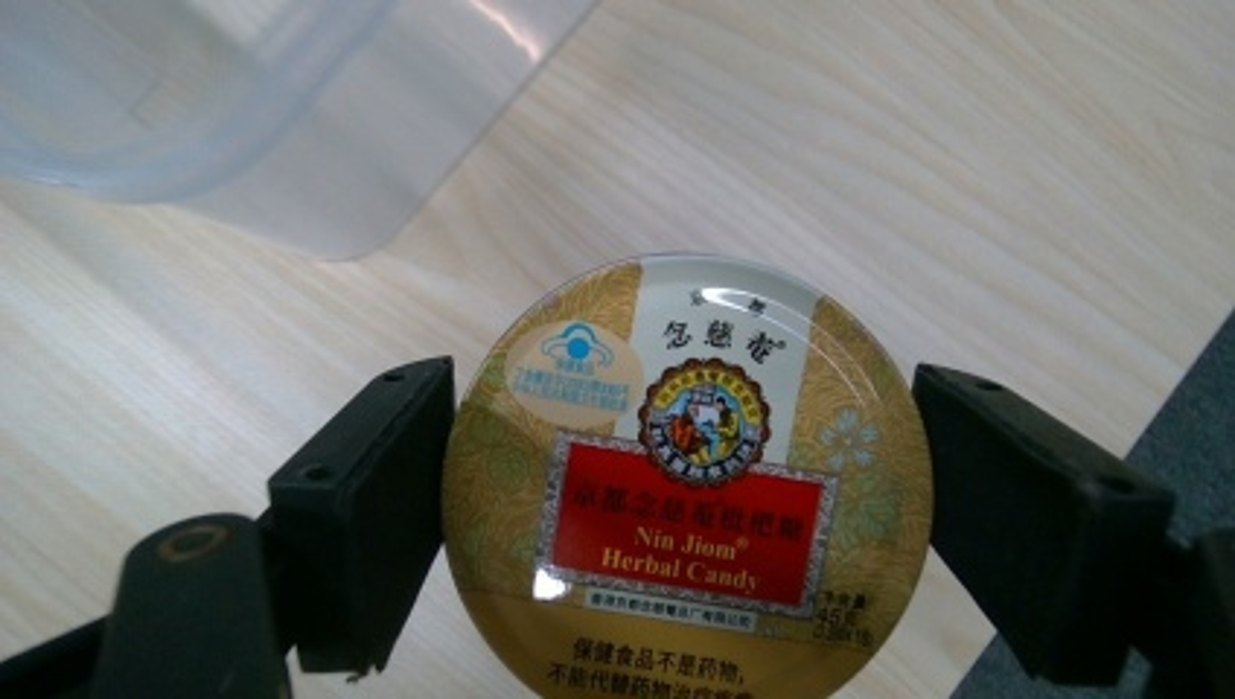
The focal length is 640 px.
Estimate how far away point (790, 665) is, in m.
0.081
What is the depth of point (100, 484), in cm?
20.4
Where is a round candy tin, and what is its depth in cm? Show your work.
Position in the image: (688, 484)
Opposite edges: (447, 477), (930, 477)
Span in pixels = 930 - 447 = 483 px
True span ≈ 6.3 cm
Depth = focal length · true span / span in pixels = 640 · 6.3 / 483 = 8.3 cm
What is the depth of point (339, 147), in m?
0.211
